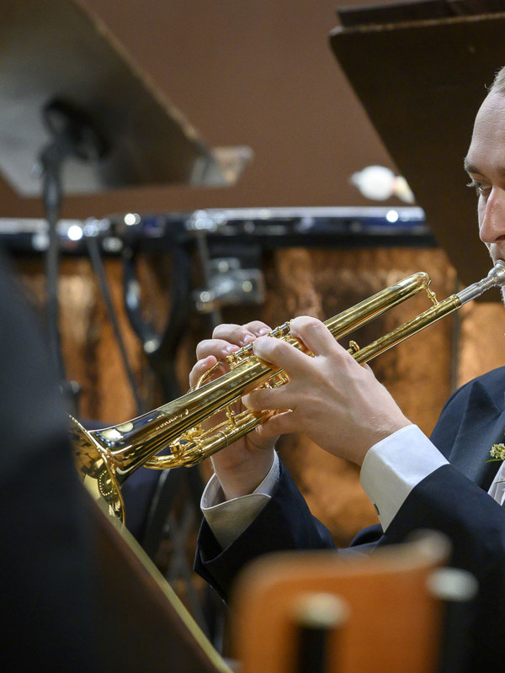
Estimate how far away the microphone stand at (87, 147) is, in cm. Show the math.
Opposite edges: (85, 112), (64, 384)
Physical span ≈ 30.9 cm
Span in pixels = √((85 - 64)² + (384 - 112)²) = 273 px
Focal length ≈ 5980 px
Depth = focal length × physical span / span in pixels = 5980 × 30.9 / 273 = 676.9 cm
